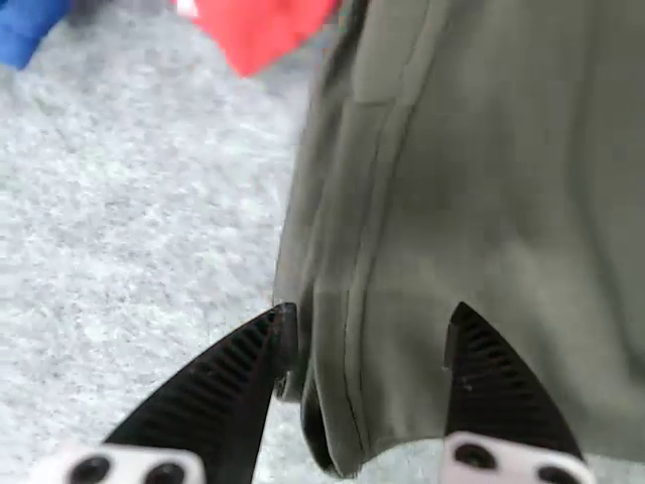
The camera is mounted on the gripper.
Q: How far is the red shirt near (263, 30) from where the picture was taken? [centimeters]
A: 9.5 centimeters or so.
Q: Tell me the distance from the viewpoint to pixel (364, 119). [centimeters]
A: 12.0 centimeters, roughly.
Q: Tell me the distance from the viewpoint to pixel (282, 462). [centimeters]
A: Depth: 19.9 centimeters.
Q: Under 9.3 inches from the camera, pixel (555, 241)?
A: yes
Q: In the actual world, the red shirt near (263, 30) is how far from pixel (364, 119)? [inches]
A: 1.4 inches
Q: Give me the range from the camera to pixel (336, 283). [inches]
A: The camera is 5.6 inches from pixel (336, 283).
